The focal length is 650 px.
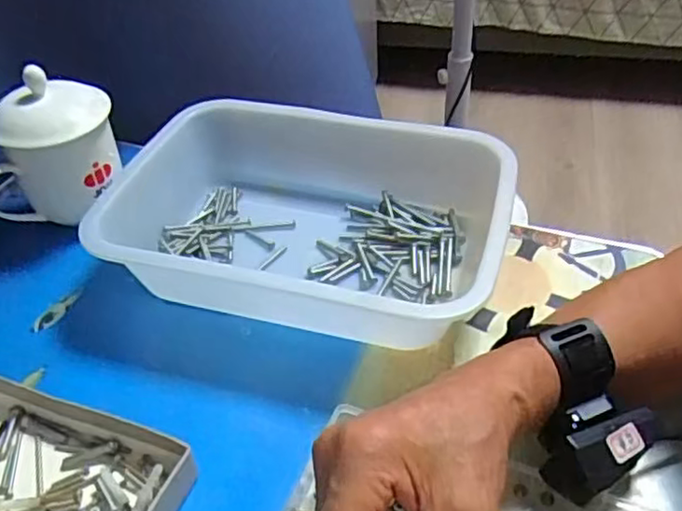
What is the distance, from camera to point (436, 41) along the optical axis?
163.8 cm

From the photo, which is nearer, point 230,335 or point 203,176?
point 230,335

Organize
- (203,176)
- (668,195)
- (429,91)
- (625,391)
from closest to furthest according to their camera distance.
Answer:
(625,391) < (203,176) < (668,195) < (429,91)

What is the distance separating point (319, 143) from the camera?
56.4 centimetres

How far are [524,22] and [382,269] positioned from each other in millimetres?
1214

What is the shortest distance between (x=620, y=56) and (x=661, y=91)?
0.137m

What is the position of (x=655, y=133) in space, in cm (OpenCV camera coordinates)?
(72.4, -28.0, 150.5)

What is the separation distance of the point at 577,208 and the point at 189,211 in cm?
107.1

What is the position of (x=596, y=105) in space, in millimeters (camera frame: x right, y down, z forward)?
(621, -364, 1588)

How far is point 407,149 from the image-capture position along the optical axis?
0.536 meters

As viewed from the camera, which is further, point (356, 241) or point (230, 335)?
point (356, 241)

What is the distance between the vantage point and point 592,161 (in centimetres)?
147.5

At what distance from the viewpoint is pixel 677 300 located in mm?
371

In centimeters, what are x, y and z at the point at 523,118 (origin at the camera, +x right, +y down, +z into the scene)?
(43.7, -32.7, 156.2)

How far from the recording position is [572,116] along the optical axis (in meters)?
1.569

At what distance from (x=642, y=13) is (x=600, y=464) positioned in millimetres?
1373

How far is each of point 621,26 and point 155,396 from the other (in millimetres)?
1408

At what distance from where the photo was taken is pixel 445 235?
51.7 centimetres

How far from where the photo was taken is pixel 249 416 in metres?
0.421

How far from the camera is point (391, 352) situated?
1.464 ft

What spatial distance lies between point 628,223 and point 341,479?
4.291ft

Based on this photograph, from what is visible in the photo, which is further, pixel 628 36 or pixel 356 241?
pixel 628 36

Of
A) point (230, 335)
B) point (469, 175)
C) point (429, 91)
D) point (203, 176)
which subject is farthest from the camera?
point (429, 91)
